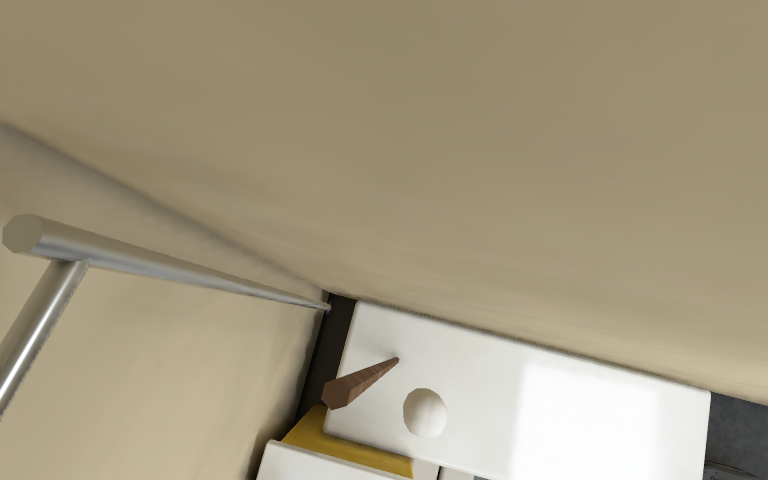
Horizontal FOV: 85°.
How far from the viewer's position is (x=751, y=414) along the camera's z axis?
219.1 cm

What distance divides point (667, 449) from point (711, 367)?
3.547 ft

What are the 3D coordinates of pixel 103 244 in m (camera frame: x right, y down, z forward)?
(-0.210, 0.003, 0.316)

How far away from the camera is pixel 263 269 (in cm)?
109.9

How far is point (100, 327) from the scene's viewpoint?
0.53 meters

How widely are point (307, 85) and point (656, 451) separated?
2071mm

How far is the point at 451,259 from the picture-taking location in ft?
1.40

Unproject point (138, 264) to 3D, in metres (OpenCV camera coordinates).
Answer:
(-0.209, 0.021, 0.360)

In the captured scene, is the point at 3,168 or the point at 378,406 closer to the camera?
the point at 3,168

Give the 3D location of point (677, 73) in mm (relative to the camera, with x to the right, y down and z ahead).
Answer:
(73, -41, 105)

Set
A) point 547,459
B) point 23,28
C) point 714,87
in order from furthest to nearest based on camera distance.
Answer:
point 547,459 → point 23,28 → point 714,87

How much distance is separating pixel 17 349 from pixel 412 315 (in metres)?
1.57

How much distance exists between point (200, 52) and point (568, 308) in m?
0.53

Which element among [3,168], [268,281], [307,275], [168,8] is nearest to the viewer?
[168,8]

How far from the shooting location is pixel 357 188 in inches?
10.61

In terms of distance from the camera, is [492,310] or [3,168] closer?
[3,168]

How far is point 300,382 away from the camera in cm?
205.8

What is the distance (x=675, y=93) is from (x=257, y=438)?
1.64m

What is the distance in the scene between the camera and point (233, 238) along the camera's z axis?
0.78 metres

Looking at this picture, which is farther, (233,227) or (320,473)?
(320,473)

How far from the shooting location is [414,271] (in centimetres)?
58.7

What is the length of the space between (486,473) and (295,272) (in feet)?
3.66

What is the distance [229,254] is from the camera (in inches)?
34.05
